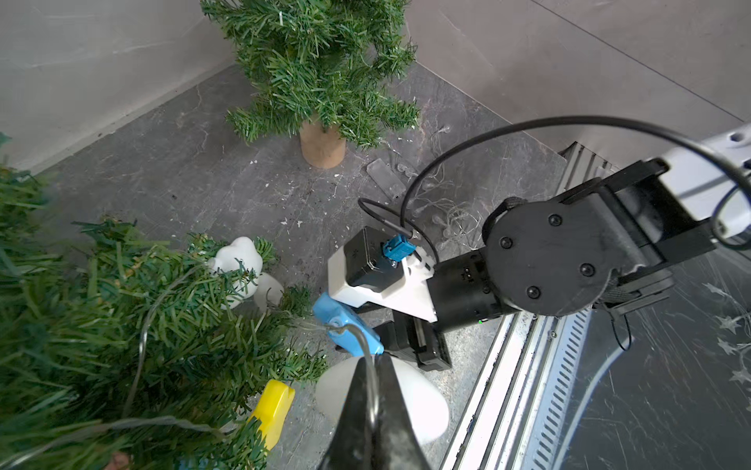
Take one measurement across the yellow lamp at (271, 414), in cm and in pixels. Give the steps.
Real size ≈ 2.1 cm
Opposite edges: (255, 408), (284, 419)
Size in the image = √((284 − 255)² + (419 − 408)²) = 31 px
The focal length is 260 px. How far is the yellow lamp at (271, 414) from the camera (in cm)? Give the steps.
Distance from the camera = focal length × real size / size in the image = 260 × 2.1 / 31 = 17.6 cm
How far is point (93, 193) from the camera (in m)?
0.405
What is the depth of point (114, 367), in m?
0.151
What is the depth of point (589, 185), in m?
0.164
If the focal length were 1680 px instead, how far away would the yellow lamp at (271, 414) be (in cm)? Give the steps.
Distance from the camera = focal length × real size / size in the image = 1680 × 2.1 / 31 = 113.8 cm
